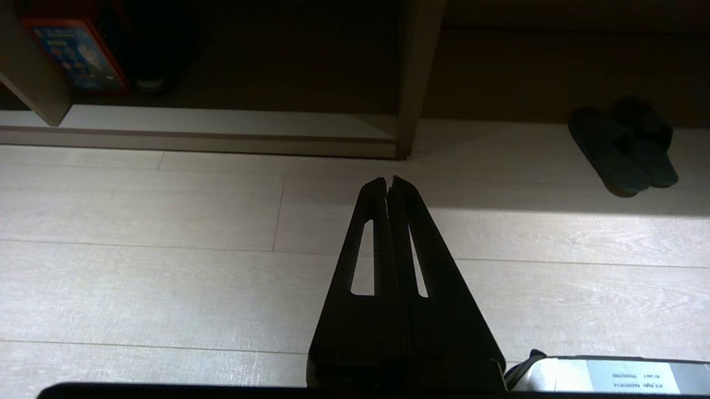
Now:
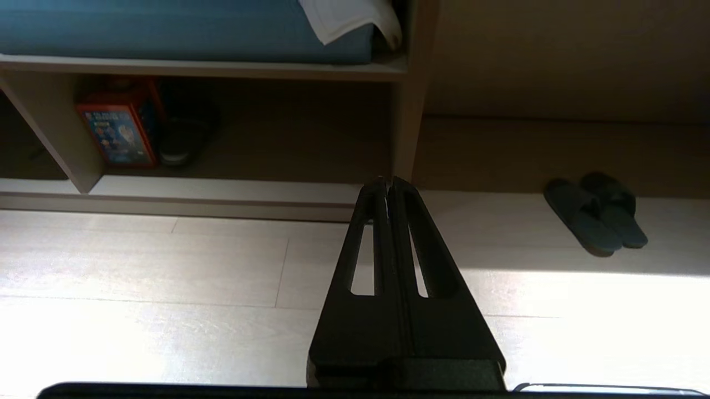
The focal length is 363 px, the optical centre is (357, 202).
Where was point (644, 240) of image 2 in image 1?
[675, 179]
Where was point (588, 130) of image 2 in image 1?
[627, 45]
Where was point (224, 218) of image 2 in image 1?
[214, 153]
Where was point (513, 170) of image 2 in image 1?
[537, 95]
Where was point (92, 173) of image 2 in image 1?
[59, 102]
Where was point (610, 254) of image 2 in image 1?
[634, 194]
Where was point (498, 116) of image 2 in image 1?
[524, 28]
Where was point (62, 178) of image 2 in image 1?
[24, 108]
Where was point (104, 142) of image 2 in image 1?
[65, 65]
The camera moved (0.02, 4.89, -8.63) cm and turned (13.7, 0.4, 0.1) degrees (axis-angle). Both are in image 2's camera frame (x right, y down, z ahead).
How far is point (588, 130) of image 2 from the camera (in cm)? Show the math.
Same point in image 1: (627, 45)
Lens distortion: small
Corrected for the turn = (627, 45) rotated by (-13.7, -0.4, -0.1) degrees = (605, 140)
Shift in x = 605 - 588 = 17 px
Pixels from centre = 605 - 357 = 248 px
Depth = (focal length · move right - pixels from centre · move ahead) / shift = (363 · 0.02 - 248 · (-8.63)) / 17 = (7.26 - (-2140.24)) / 17 = 2147.5 / 17 = 126.3 cm
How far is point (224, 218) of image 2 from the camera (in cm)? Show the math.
Same point in image 1: (214, 153)
Lens distortion: small
Corrected for the turn = (214, 153) rotated by (-13.7, -0.4, -0.1) degrees = (212, 240)
Shift in y = 240 - 218 = 22 px
Pixels from centre = 240 - 202 = 38 px
Depth = (focal length · move down - pixels from centre · move ahead) / shift = (363 · 4.89 - 38 · (-8.63)) / 22 = (1775.07 - (-327.94)) / 22 = 2103.01 / 22 = 95.6 cm
